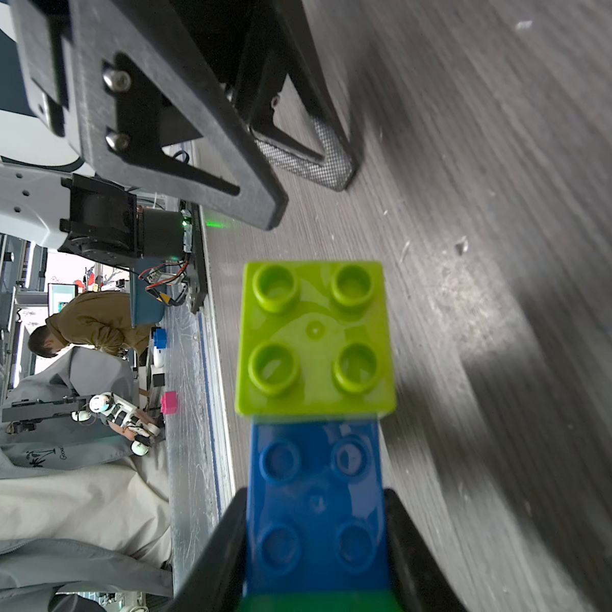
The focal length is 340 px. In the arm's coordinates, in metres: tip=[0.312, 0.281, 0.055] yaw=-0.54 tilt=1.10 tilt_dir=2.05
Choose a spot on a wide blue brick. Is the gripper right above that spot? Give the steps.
Wide blue brick: pixel (317, 486)
Where the gripper would land: (437, 470)
Error right in the image ≈ 0.016 m, ignoring height (the point only appears left of the landing spot because of the viewpoint)
Error up in the image ≈ 0.013 m, ignoring height (the point only appears below the landing spot because of the viewpoint)
Image right, in the arm's axes = (cos(yaw), sin(yaw)) = (cos(-0.54), sin(-0.54)) = (0.858, -0.514)
Image up, in the arm's axes = (-sin(yaw), cos(yaw)) = (0.514, 0.858)
Move = error right × image right + error up × image up = 0.016 × (0.858, -0.514) + 0.013 × (0.514, 0.858) = (0.020, 0.003) m
Target = tip + move = (0.312, 0.281) + (0.020, 0.003) = (0.332, 0.284) m
Distance to move = √(0.020² + 0.003²) = 0.02022 m
Lined up (within 0.02 m)? 0.02022 ≥ 0.02, so no
